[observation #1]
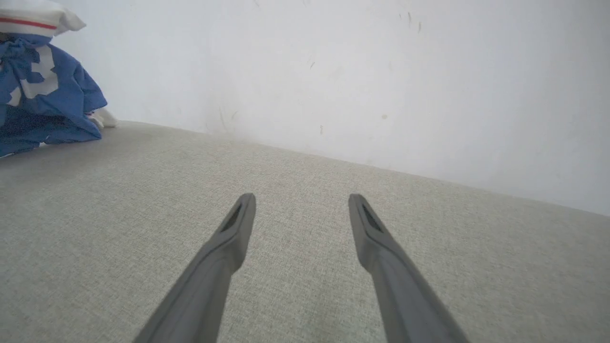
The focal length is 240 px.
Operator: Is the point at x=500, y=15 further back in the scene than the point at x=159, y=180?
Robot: yes
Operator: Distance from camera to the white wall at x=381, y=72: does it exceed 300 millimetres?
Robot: yes
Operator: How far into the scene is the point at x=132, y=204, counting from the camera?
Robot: 202 millimetres
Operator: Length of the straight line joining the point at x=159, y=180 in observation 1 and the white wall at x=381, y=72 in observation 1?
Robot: 385 millimetres
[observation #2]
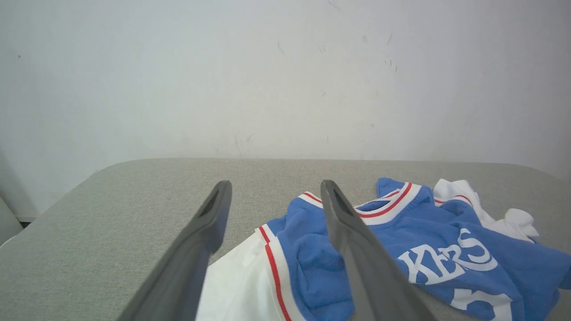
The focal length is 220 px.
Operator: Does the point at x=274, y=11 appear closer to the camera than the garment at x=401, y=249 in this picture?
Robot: no
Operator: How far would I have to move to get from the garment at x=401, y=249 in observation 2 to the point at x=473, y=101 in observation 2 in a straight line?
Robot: 620 millimetres
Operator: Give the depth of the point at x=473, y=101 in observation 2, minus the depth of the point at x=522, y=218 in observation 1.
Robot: 371 millimetres
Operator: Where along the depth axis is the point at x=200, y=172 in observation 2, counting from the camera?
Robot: 411 millimetres
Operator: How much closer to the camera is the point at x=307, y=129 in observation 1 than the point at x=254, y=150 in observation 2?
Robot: 119 millimetres
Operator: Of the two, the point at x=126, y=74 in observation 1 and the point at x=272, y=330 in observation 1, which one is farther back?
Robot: the point at x=126, y=74 in observation 1
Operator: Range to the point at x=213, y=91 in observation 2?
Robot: 550 millimetres
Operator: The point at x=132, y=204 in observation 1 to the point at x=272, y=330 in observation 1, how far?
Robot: 169 millimetres
